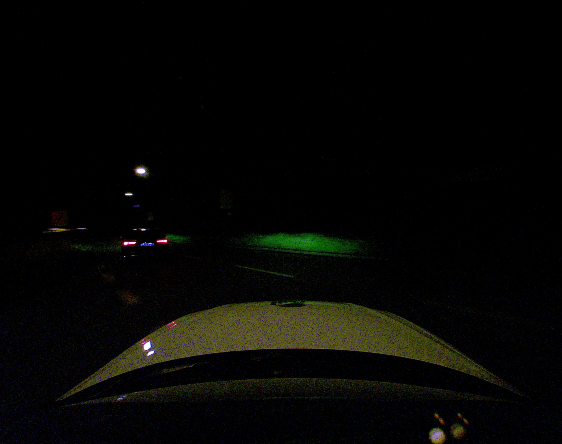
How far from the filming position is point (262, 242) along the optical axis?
12.9m

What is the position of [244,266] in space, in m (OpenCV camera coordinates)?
(-1.52, 1.66, 7.77)

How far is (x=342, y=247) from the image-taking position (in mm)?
9188

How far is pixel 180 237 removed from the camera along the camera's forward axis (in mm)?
23994

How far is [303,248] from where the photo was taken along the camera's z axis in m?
10.7

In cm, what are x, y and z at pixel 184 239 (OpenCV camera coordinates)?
(-1054, 192, 2199)

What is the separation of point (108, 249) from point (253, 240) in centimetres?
1325

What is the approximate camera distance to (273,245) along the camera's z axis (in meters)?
12.3

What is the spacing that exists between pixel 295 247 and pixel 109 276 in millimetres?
7568

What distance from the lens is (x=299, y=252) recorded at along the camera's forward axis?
1057 centimetres

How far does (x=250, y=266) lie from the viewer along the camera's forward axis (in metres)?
7.71

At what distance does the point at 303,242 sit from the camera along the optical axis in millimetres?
10643

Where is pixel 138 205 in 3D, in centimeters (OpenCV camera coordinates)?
(-4168, -417, 5992)

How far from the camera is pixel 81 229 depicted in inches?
2914
